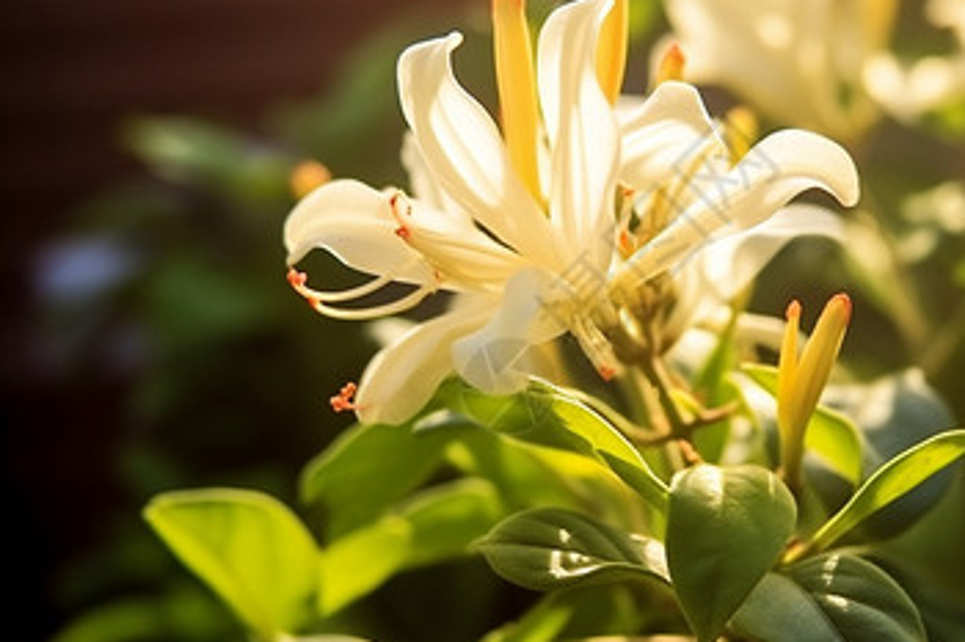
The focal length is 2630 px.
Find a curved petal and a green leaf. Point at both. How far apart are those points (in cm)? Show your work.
Curved petal: at (577, 128), depth ≈ 28.7 cm
Green leaf: at (561, 428), depth ≈ 28.5 cm
Gap across the image ≈ 3.3 cm
Depth gap = 28.7 - 28.5 = 0.2 cm
Distance = √(gap across the image² + depth gap²) = √(3.3² + 0.2²) = 3.3 cm
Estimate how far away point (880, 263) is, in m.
0.407
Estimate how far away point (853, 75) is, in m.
0.411
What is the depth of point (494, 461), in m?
0.340
